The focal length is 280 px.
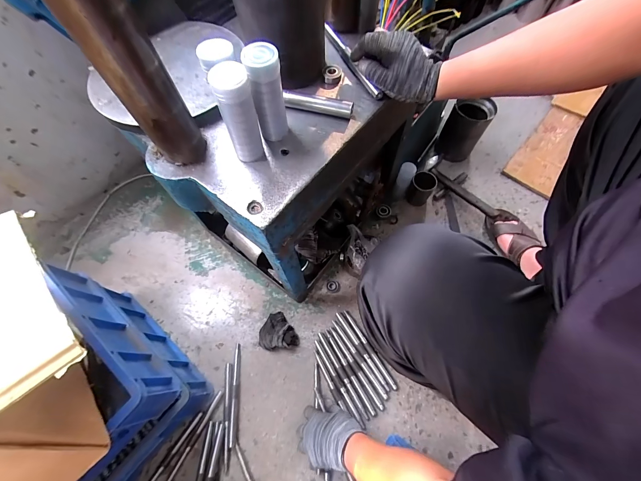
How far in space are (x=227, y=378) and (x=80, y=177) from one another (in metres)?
0.773

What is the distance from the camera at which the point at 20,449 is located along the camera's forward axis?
0.280m

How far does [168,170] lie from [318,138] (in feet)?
0.745

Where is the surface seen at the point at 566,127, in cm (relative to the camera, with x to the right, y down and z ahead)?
(84.8, -39.0, 96.4)

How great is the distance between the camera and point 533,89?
37.8 centimetres

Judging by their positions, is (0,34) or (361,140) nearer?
(361,140)

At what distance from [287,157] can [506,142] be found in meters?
0.940

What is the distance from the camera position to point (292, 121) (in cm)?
44.3

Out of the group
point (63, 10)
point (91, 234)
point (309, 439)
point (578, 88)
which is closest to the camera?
point (63, 10)

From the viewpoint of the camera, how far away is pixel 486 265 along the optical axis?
291mm

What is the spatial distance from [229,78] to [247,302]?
0.591 metres

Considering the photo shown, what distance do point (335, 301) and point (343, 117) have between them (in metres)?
0.488

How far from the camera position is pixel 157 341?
2.275 ft

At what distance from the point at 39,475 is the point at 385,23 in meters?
0.941

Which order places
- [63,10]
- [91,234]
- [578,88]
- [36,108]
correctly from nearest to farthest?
[63,10], [578,88], [36,108], [91,234]

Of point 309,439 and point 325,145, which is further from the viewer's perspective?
point 309,439

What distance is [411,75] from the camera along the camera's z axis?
42.5 centimetres

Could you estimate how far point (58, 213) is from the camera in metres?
0.877

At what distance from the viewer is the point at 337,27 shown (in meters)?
0.548

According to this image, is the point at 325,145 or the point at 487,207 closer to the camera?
the point at 325,145

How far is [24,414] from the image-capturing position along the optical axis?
11.70 inches

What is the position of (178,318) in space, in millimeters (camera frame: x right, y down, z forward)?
(-386, 213, 761)

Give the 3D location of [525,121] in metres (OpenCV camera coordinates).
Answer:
(0.699, -0.405, 0.952)
